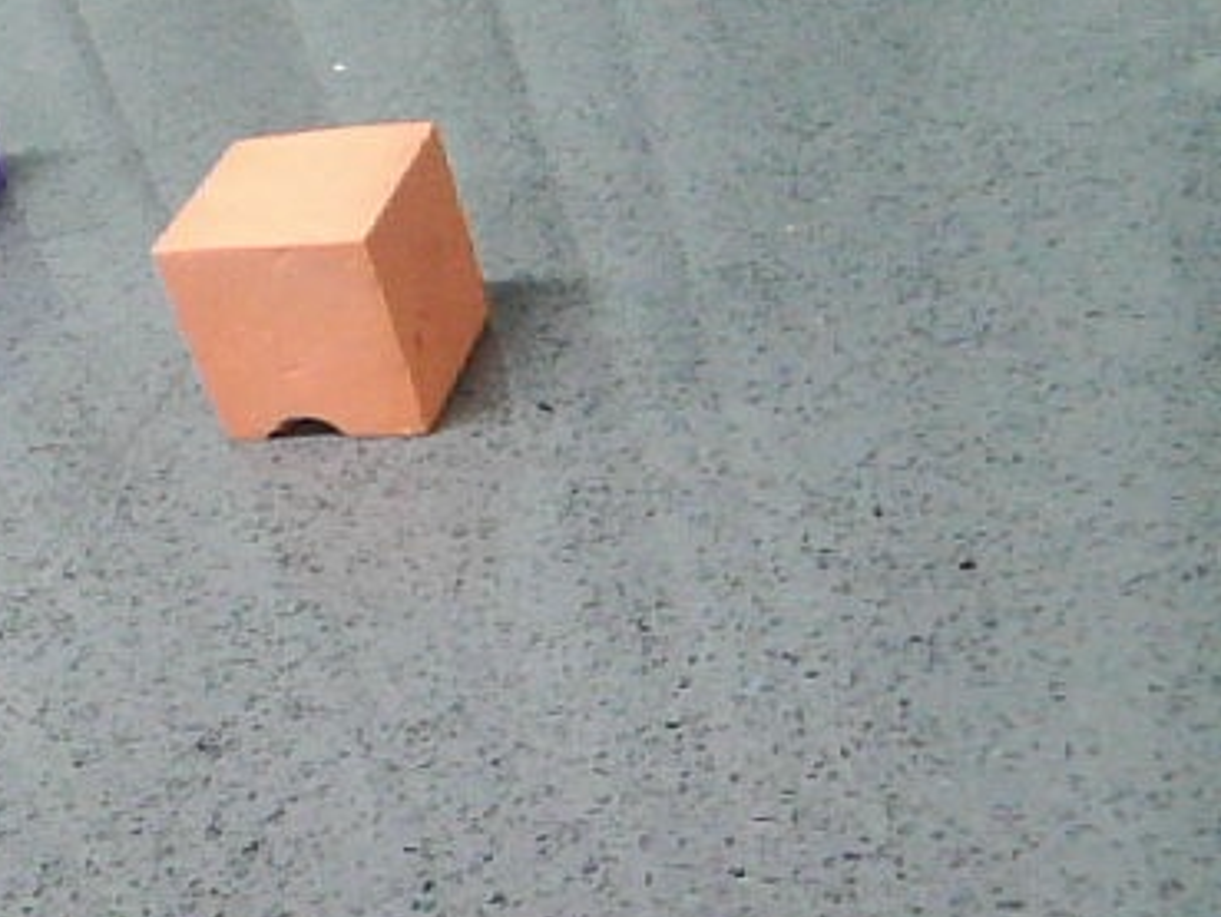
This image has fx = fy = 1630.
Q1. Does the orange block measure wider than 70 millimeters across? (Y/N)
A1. Y

